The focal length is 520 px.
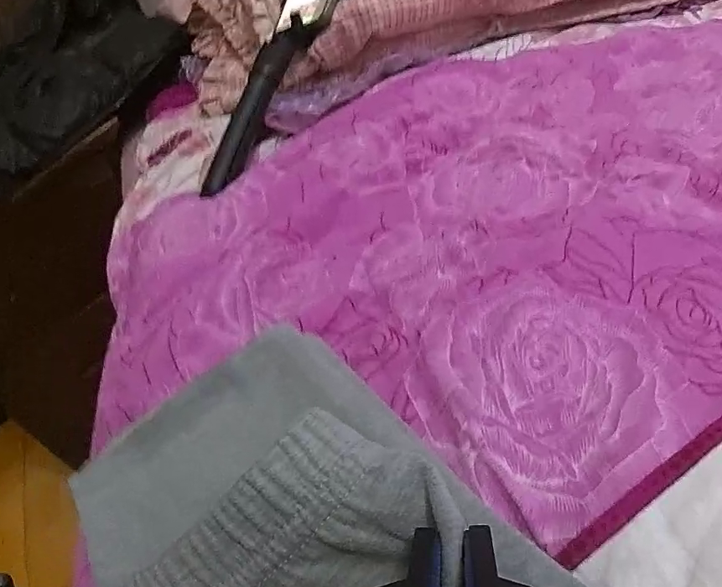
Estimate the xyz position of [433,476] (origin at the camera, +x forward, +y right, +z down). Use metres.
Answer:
(0.123, 0.018, 0.046)

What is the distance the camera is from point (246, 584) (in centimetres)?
12.7

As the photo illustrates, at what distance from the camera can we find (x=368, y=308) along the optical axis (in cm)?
25.0

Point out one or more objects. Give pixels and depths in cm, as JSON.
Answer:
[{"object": "dark cabinet", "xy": [26, 267], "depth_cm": 65.3}, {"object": "black stick", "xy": [287, 38], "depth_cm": 43.6}, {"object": "pants", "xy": [203, 416], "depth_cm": 21.5}, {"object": "waistband", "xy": [287, 518], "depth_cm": 13.2}]

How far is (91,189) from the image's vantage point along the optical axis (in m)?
0.66

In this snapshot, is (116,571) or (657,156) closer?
(116,571)

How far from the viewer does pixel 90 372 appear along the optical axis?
0.80 metres

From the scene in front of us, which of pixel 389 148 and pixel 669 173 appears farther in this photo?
pixel 389 148

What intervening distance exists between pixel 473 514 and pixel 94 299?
2.534ft

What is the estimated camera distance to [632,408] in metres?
0.17

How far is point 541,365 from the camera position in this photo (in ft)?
0.64

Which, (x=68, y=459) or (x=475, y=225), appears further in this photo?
(x=68, y=459)

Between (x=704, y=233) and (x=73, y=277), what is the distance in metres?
0.78

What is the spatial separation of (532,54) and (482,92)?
0.366 feet

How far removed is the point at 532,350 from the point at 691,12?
2.189ft

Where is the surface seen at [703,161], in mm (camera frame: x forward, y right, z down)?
(282, 218, -101)

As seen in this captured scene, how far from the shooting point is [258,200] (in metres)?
0.34

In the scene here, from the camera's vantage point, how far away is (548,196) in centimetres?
28.0
